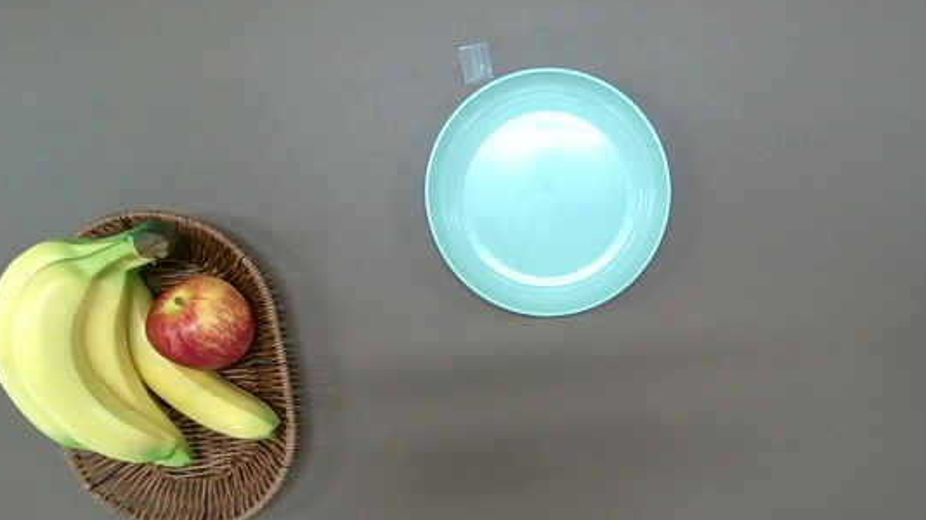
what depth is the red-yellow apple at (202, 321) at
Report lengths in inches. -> Around 20.6 inches.
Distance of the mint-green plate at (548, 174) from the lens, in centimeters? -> Around 56.0 centimeters.
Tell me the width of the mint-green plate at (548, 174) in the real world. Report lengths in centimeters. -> Around 19.8 centimeters.
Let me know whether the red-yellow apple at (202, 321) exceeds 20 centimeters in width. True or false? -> False.
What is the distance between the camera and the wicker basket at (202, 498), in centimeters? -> Around 59.8 centimeters.
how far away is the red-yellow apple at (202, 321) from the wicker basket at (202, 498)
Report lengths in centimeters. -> Around 18.0 centimeters.
